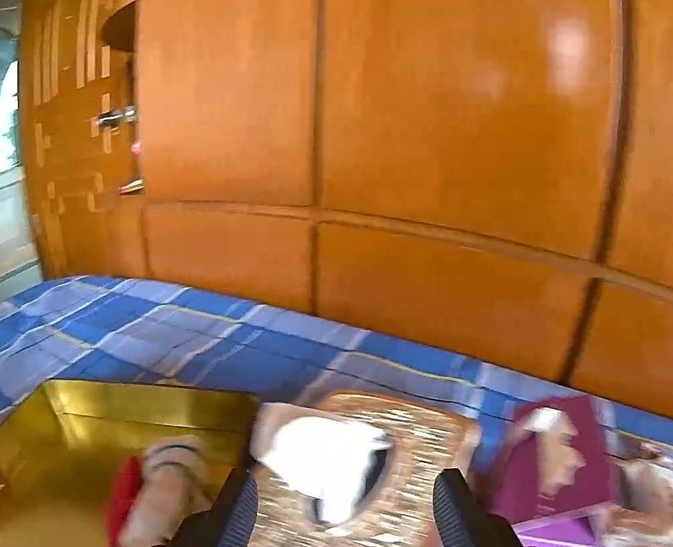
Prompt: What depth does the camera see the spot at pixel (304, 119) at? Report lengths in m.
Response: Its depth is about 0.537 meters.

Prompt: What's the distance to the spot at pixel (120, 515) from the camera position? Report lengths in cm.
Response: 23.3 centimeters, roughly.

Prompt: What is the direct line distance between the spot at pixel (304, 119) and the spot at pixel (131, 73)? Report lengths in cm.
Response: The distance is about 100.7 centimeters.

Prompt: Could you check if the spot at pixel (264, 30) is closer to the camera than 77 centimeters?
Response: Yes.

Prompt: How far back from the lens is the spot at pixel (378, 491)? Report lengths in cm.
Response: About 18.8 centimeters.

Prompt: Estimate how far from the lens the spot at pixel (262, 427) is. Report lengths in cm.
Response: Maybe 21.4 centimeters.

